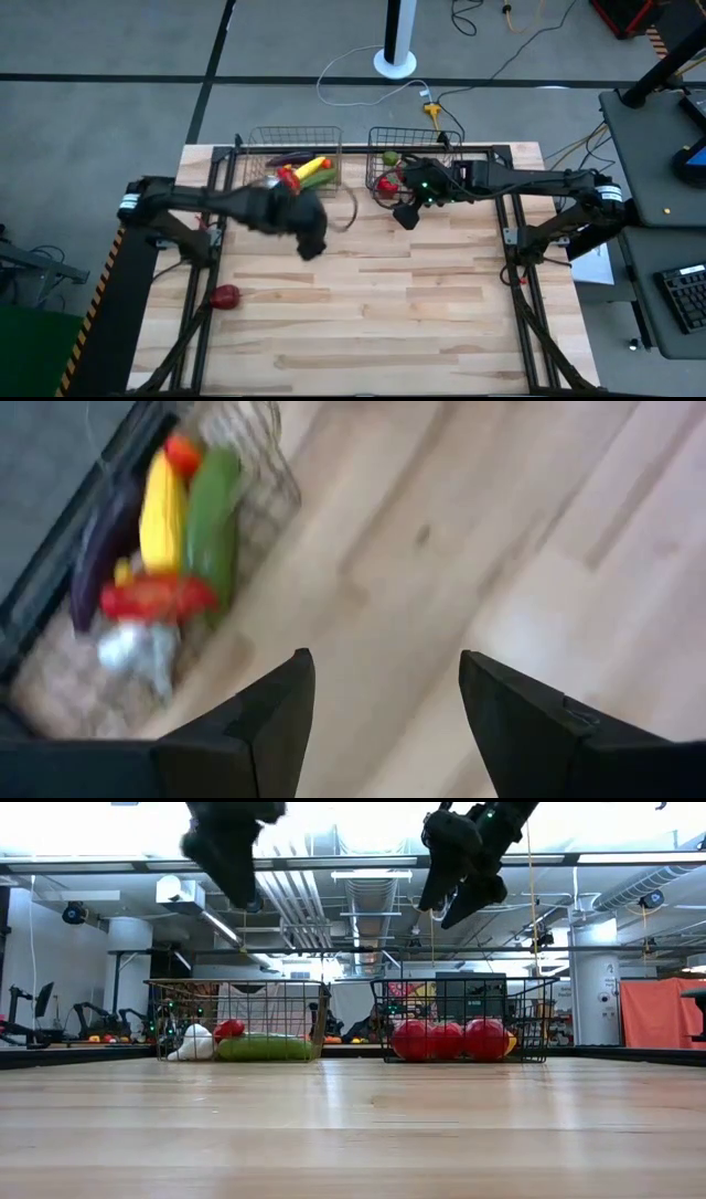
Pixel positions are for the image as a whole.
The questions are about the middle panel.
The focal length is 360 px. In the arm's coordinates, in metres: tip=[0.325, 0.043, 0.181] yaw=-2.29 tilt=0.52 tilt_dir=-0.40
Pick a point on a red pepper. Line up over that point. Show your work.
Red pepper: at (155, 600)
Spot straight below the gripper: (411, 657)
Gap right in the image ≈ -0.190 m
Gap up in the image ≈ 0.045 m
Image right, in the arm's axes = (cos(yaw), sin(yaw)) = (cos(-2.29), sin(-2.29)) = (-0.659, -0.752)
Image up, in the arm's axes = (-sin(yaw), cos(yaw)) = (0.752, -0.659)
Move = gap right · image right + gap up · image up = -0.190 · (-0.659, -0.752) + 0.045 · (0.752, -0.659) = (0.159, 0.113) m
Target = tip + move = (0.325, 0.043) + (0.159, 0.113) = (0.484, 0.156) m
Length of the move = √(0.159² + 0.113²) = 0.195 m
Already lined up (within 0.02 m)? 0.195 ≥ 0.02, so no
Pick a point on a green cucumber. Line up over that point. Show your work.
Green cucumber: at (211, 516)
Spot straight below the gripper: (411, 657)
Gap right in the image ≈ -0.160 m
Gap up in the image ≈ 0.118 m
Image right, in the arm's axes = (cos(yaw), sin(yaw)) = (cos(-2.29), sin(-2.29)) = (-0.659, -0.752)
Image up, in the arm's axes = (-sin(yaw), cos(yaw)) = (0.752, -0.659)
Move = gap right · image right + gap up · image up = -0.160 · (-0.659, -0.752) + 0.118 · (0.752, -0.659) = (0.194, 0.043) m
Target = tip + move = (0.325, 0.043) + (0.194, 0.043) = (0.519, 0.086) m
Length of the move = √(0.194² + 0.043²) = 0.199 m
Already lined up (within 0.02 m)? 0.199 ≥ 0.02, so no
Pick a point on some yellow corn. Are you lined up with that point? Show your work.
Yellow corn: at (161, 511)
Spot straight below the gripper: (411, 657)
Gap right in the image ≈ -0.209 m
Gap up in the image ≈ 0.127 m
Image right, in the arm's axes = (cos(yaw), sin(yaw)) = (cos(-2.29), sin(-2.29)) = (-0.659, -0.752)
Image up, in the arm's axes = (-sin(yaw), cos(yaw)) = (0.752, -0.659)
Move = gap right · image right + gap up · image up = -0.209 · (-0.659, -0.752) + 0.127 · (0.752, -0.659) = (0.233, 0.073) m
Target = tip + move = (0.325, 0.043) + (0.233, 0.073) = (0.558, 0.116) m
Length of the move = √(0.233² + 0.073²) = 0.244 m
Lined up (within 0.02 m)? 0.244 ≥ 0.02, so no
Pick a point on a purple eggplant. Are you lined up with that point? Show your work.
Purple eggplant: at (103, 546)
Spot straight below the gripper: (411, 657)
Gap right in the image ≈ -0.270 m
Gap up in the image ≈ 0.101 m
Image right, in the arm's axes = (cos(yaw), sin(yaw)) = (cos(-2.29), sin(-2.29)) = (-0.659, -0.752)
Image up, in the arm's axes = (-sin(yaw), cos(yaw)) = (0.752, -0.659)
Move = gap right · image right + gap up · image up = -0.270 · (-0.659, -0.752) + 0.101 · (0.752, -0.659) = (0.254, 0.136) m
Target = tip + move = (0.325, 0.043) + (0.254, 0.136) = (0.579, 0.179) m
Length of the move = √(0.254² + 0.136²) = 0.288 m
Lined up (within 0.02 m)? 0.288 ≥ 0.02, so no
